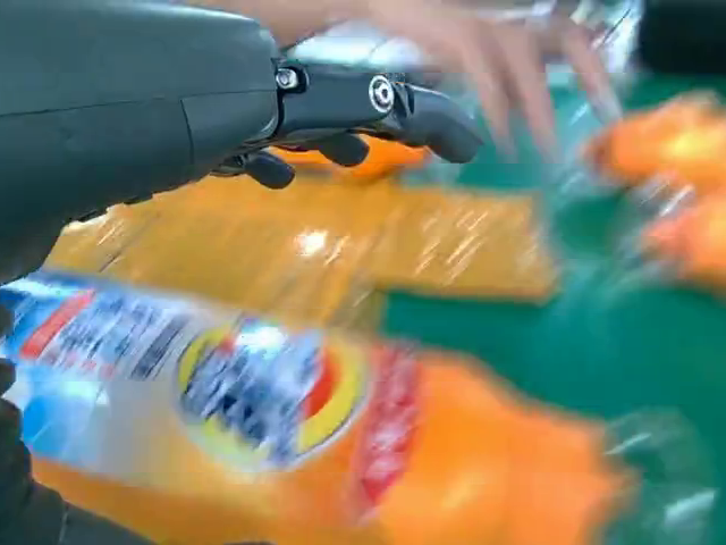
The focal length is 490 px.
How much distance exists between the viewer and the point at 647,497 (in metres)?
0.200

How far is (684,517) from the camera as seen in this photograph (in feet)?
0.636

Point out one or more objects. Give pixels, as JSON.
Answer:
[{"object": "bottle", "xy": [314, 421]}]

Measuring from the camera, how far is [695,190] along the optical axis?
0.350m

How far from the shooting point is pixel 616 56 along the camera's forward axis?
0.696 m

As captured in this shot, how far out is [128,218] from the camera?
0.370 m

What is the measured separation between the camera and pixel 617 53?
700mm

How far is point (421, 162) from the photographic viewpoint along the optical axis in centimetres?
45.1

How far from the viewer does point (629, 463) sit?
212 mm
